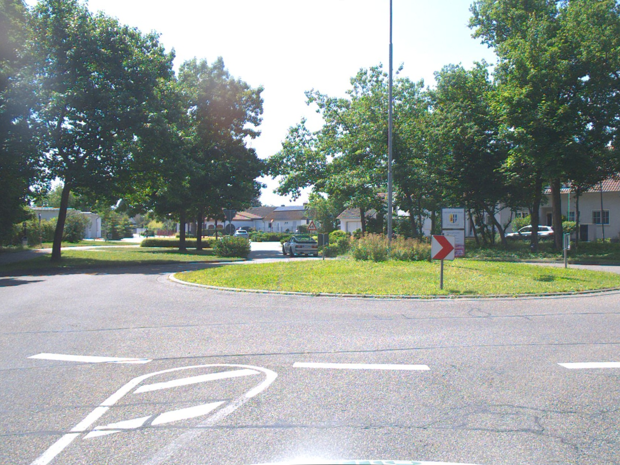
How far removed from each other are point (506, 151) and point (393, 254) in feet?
60.9

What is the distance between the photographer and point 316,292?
1314 cm

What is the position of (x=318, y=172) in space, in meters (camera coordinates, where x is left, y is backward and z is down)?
(-0.57, -42.31, -3.86)

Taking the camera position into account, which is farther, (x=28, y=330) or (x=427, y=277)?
(x=427, y=277)

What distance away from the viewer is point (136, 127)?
76.6ft

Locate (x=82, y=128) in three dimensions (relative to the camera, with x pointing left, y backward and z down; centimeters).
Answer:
(811, -2269, -353)

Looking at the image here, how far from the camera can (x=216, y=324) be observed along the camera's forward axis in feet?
31.9

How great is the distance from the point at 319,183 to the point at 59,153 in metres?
16.5

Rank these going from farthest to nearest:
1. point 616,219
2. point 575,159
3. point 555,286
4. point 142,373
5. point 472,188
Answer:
point 616,219 > point 472,188 > point 575,159 > point 555,286 > point 142,373

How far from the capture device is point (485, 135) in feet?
115

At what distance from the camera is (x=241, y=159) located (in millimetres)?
46620

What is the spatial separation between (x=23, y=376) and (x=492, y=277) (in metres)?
11.9

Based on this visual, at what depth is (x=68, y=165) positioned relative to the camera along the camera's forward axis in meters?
23.5

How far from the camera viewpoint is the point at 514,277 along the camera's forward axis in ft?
51.9

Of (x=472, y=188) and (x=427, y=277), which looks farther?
(x=472, y=188)

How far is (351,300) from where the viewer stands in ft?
40.7

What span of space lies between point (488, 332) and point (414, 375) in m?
2.82

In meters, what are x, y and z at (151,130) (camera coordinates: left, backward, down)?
(5.85, -23.40, -3.61)

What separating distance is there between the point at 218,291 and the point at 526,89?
21707mm

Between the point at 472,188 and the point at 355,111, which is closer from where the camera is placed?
the point at 472,188

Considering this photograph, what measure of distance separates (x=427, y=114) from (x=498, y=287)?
3085 cm

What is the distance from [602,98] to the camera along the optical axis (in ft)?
123

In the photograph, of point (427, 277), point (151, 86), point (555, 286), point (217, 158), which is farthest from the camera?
point (217, 158)
